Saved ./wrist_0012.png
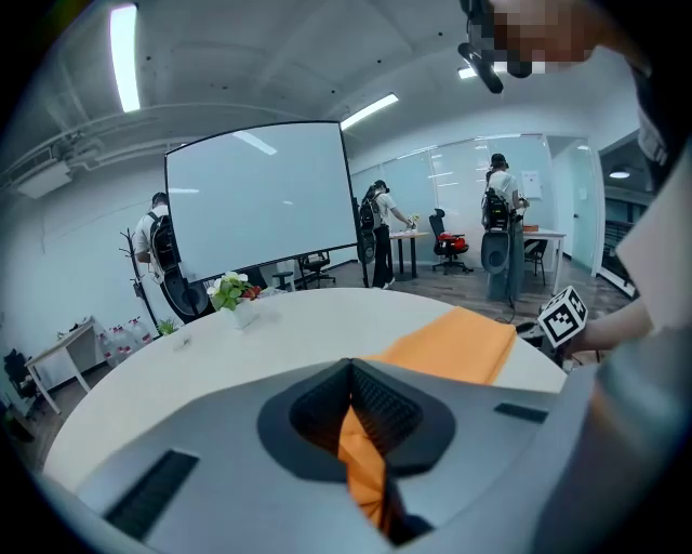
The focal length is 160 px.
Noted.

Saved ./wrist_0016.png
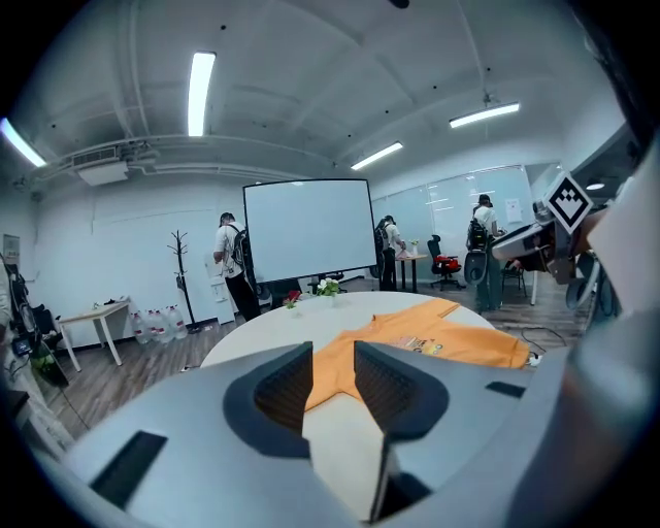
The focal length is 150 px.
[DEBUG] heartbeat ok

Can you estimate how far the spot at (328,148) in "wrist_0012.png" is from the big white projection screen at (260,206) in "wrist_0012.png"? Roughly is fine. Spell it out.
Fifty-eight centimetres.
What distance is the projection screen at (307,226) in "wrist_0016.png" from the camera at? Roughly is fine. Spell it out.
One hundred thirty-five centimetres.
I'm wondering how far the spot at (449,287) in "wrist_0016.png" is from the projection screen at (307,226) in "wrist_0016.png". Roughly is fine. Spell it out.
Three hundred eighteen centimetres.
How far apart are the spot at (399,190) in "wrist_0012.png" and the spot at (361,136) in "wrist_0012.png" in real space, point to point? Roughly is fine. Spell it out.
One hundred seventy centimetres.
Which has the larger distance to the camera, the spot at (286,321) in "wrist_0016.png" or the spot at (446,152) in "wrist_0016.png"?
The spot at (446,152) in "wrist_0016.png".
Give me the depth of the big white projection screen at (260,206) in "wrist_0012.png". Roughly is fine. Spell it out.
Eighty-five centimetres.
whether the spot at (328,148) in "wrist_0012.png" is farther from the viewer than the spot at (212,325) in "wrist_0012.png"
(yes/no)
Yes.
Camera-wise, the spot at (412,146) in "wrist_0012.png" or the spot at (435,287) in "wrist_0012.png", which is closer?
The spot at (435,287) in "wrist_0012.png".
